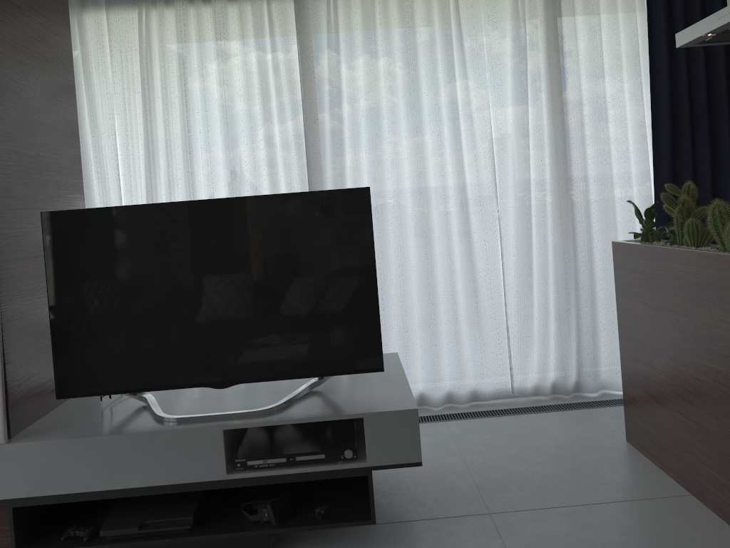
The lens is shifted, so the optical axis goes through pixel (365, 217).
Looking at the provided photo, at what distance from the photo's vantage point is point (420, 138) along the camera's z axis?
367 centimetres

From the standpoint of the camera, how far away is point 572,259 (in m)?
3.73

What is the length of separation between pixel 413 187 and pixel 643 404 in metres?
1.67

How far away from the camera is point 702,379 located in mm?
2312

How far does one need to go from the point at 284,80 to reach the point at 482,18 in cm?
123

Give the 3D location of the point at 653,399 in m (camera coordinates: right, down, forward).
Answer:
(1.24, 0.78, 2.71)

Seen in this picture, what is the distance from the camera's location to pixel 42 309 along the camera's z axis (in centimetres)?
249

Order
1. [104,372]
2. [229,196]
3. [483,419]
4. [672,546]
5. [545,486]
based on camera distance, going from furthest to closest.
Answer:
[229,196]
[483,419]
[545,486]
[104,372]
[672,546]

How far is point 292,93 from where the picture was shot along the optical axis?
371cm

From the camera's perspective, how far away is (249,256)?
7.77ft

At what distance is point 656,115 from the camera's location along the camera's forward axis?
3.69 meters

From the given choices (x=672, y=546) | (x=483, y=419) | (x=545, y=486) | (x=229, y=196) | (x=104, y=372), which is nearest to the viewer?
(x=672, y=546)

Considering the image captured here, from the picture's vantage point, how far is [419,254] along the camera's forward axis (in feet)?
12.2

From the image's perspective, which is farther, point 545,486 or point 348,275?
point 545,486

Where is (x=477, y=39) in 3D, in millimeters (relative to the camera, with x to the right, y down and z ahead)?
(661, -1047, 3705)

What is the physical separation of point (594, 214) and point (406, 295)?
1.23m

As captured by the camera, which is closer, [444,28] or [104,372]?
[104,372]

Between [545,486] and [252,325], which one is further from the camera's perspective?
[545,486]

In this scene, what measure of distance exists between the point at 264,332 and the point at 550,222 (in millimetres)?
2095

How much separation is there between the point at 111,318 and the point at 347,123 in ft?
6.13

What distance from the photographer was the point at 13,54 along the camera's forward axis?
7.94 ft

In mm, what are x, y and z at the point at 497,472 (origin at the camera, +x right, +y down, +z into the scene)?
(586, 1128, 2788)

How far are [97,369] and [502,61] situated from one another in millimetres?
2716
